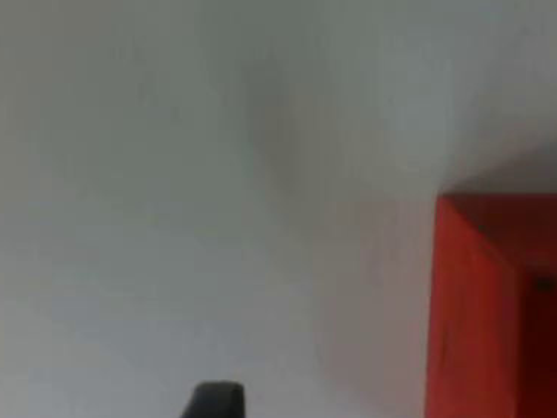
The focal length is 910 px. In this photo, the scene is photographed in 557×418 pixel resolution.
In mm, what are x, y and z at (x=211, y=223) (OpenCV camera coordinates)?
(-13, 3, 175)

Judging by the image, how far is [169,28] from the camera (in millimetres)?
167

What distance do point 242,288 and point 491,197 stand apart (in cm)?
5.1

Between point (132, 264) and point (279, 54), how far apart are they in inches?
1.95

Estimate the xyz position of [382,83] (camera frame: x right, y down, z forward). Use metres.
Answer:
(0.020, -0.024, 0.171)

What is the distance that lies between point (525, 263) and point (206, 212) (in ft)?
0.22

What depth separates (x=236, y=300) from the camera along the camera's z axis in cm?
17.9

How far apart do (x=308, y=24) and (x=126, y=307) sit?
65mm

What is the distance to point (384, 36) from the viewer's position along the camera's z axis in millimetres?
169

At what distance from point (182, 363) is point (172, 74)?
57mm

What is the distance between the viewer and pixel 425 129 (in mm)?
173

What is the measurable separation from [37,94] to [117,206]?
0.084 feet

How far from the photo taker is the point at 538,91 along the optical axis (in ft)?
0.57

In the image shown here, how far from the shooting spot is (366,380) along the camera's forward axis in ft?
0.60

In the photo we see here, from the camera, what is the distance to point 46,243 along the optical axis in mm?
175

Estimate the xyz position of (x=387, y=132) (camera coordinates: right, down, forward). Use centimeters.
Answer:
(2.1, -1.5, 17.3)

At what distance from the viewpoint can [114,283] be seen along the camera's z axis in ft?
0.58

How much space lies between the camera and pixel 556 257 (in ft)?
0.44
